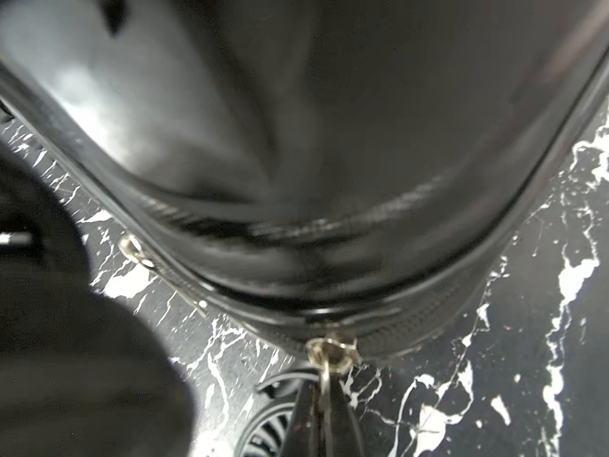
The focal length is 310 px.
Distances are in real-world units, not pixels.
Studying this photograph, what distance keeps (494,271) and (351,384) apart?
102 mm

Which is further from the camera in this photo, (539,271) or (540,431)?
(539,271)

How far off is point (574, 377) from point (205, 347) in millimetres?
203

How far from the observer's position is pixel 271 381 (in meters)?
0.18

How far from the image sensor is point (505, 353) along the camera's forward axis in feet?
0.51

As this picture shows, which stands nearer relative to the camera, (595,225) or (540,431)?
(540,431)

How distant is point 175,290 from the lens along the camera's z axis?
224 mm

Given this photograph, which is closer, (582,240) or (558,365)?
(558,365)

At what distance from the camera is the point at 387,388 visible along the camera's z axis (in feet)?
0.54

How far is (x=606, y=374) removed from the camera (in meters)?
0.14

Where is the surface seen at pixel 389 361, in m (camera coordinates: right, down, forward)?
(0.047, 0.068, 0.169)

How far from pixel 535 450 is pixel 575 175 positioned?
0.15m

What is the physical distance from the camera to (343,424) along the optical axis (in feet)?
0.25

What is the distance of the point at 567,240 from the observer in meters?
0.17

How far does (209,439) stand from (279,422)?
4.3cm

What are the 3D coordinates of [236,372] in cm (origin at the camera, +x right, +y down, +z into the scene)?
(-4.0, 8.0, 19.0)

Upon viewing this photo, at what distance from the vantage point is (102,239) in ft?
0.87
